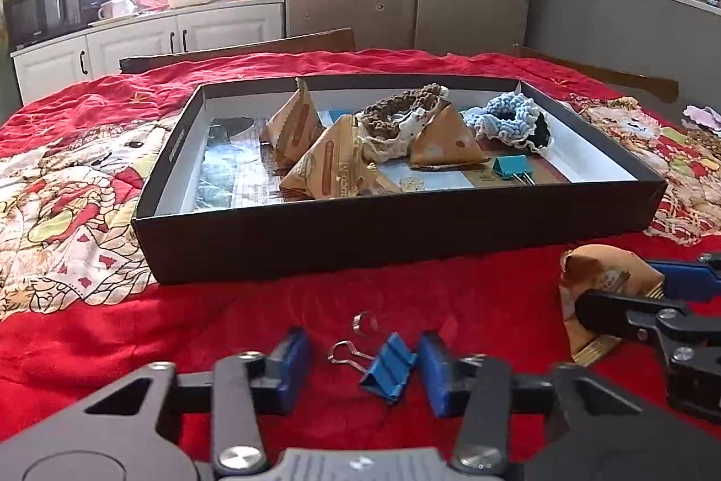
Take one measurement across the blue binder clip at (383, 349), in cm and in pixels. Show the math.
Actual span ≈ 2.3 cm
Opposite edges: (361, 378), (396, 333)
Apparent span = √((396 - 361)² + (378 - 333)²) = 57 px
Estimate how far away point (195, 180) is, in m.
0.259
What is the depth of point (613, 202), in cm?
21.5
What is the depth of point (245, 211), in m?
0.174
